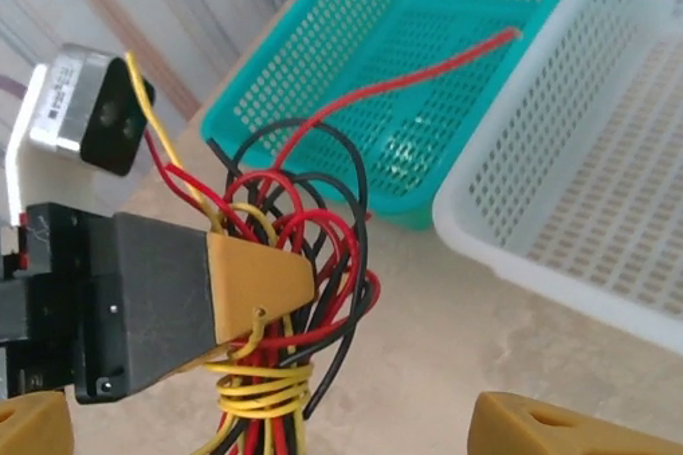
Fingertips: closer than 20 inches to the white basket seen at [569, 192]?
Yes
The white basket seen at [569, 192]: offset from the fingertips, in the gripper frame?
Right by 9.7 inches, then down by 3.9 inches, then forward by 13.3 inches
